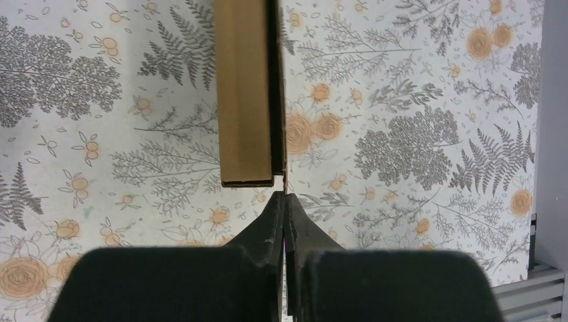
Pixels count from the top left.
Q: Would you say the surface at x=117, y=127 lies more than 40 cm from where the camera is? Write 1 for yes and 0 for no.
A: 0
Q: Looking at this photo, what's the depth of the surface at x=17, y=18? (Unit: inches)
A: 9.6 in.
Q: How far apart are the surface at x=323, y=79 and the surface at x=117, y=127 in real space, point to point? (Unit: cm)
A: Looks like 21.6 cm.
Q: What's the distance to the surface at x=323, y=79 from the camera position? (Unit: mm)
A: Roughly 323 mm.
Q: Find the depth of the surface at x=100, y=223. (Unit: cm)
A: The depth is 27.6 cm.
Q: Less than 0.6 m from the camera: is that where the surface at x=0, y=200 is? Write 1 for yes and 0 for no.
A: 1
